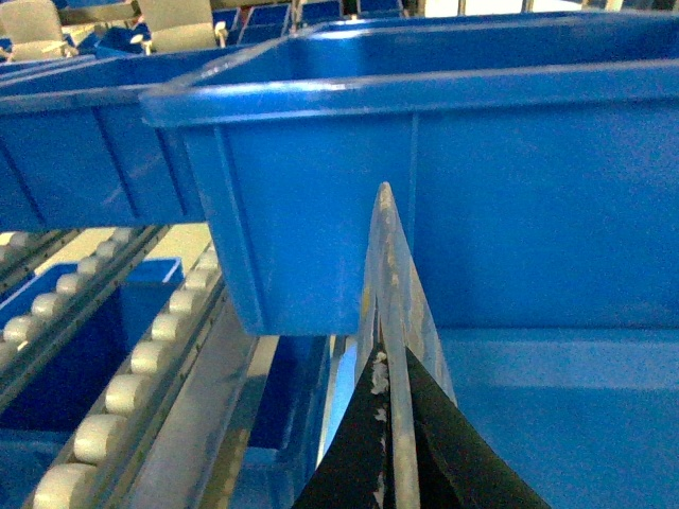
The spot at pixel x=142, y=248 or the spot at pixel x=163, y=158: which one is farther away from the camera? The spot at pixel x=142, y=248, by depth.
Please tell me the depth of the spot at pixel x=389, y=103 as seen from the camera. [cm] Close to 20.2 centimeters.
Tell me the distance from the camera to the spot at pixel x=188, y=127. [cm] It's roughly 21.8 centimeters from the lens.
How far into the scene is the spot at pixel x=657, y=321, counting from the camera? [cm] About 28.4 centimeters.
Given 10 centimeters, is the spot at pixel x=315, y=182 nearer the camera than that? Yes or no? no
